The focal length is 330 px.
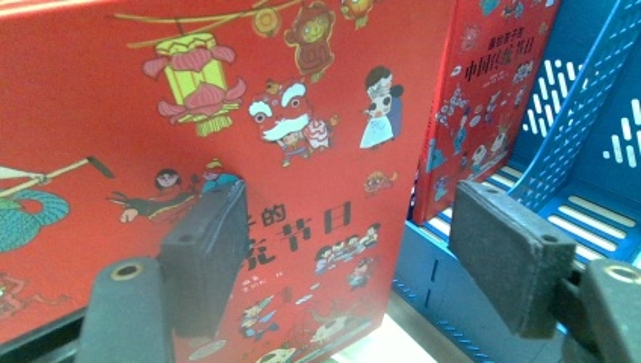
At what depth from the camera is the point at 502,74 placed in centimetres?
31.0

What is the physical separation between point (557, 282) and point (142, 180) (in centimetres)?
11.2

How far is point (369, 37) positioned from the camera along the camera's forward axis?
11.8cm

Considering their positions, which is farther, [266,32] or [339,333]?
[339,333]

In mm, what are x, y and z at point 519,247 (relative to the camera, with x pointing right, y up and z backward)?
(45, -15, -73)

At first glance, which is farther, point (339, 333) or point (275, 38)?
point (339, 333)

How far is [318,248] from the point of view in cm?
16.9

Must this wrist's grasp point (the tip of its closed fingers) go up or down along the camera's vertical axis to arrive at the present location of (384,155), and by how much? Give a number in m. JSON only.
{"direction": "up", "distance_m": 0.021}

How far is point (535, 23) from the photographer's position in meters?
0.304

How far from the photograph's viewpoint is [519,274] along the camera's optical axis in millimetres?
74

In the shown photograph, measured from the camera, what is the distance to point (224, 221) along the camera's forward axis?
0.079 m

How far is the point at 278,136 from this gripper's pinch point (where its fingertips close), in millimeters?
36

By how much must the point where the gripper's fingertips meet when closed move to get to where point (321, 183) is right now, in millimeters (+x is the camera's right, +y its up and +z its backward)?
(-8, 7, -33)

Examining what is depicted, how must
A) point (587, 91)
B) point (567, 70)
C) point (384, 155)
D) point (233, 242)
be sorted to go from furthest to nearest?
1. point (567, 70)
2. point (587, 91)
3. point (384, 155)
4. point (233, 242)

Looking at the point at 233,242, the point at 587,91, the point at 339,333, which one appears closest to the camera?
the point at 233,242

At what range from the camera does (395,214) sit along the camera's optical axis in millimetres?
186

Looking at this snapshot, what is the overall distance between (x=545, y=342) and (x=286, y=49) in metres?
0.206

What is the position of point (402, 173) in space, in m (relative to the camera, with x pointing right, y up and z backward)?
(0.043, 0.004, -0.170)

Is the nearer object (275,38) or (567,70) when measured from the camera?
(275,38)

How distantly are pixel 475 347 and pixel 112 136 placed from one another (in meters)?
0.259

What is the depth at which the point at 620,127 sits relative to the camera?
0.318m

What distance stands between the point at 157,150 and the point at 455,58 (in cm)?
23.6

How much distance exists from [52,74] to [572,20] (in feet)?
1.353

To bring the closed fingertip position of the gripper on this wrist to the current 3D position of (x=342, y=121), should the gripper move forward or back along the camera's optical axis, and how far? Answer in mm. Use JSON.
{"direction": "forward", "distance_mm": 21}

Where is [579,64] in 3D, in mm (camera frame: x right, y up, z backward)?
(262, 118, -327)

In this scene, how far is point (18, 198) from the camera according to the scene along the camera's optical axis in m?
0.088

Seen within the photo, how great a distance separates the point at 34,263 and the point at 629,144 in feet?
1.487
